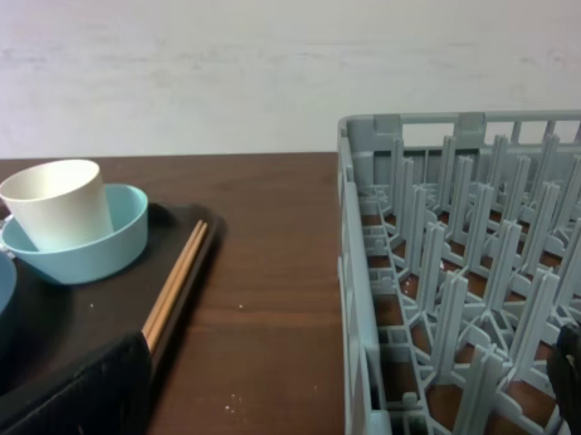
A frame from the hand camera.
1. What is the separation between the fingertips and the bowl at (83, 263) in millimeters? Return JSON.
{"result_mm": 334}
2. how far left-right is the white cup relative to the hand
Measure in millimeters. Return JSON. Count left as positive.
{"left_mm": 224}
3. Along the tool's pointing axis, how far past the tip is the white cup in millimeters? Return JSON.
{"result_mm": 232}
